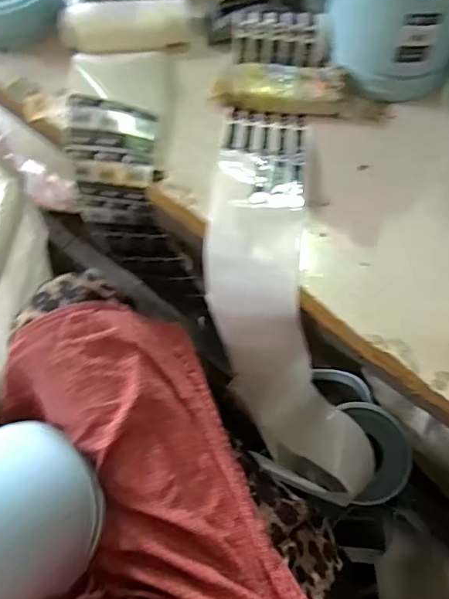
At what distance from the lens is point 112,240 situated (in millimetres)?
605

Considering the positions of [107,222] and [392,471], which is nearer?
[107,222]

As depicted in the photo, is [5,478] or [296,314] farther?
[296,314]

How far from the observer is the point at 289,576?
423 millimetres

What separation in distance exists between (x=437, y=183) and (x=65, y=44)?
0.463 m

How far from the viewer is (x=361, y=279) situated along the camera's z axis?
1.573ft

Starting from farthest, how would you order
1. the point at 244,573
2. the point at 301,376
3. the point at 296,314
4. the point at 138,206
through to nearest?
the point at 301,376 > the point at 138,206 > the point at 296,314 > the point at 244,573

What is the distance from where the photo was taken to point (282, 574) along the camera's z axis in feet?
1.389

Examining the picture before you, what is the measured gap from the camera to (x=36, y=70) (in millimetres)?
583

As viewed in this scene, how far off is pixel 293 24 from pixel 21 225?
405mm

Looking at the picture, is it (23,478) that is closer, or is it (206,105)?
(23,478)

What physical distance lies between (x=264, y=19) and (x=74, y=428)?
48.0cm

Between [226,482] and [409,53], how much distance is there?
1.569 feet

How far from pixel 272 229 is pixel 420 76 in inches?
9.72

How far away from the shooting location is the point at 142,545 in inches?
17.29

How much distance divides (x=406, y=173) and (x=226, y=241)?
0.212 metres

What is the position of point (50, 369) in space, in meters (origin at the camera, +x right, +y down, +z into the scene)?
(-0.166, 0.067, 0.468)

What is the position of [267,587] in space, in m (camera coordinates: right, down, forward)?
(0.038, 0.250, 0.424)

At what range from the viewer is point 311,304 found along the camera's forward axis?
0.470 m

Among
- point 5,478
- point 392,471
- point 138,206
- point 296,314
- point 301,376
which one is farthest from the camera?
point 392,471

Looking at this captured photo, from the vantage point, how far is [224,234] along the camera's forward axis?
49.5cm

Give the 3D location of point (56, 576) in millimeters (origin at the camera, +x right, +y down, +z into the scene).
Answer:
(-135, 223, 395)

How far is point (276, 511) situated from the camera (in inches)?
18.64
